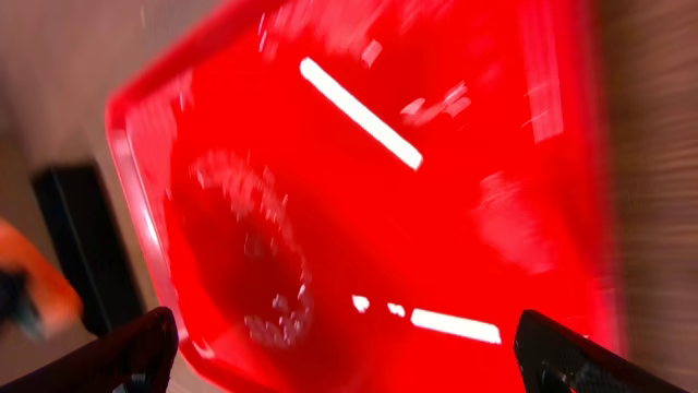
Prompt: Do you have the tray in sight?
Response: Yes.

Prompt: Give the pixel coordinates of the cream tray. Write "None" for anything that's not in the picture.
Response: None

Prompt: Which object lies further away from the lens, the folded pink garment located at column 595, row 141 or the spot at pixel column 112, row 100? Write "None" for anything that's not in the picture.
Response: None

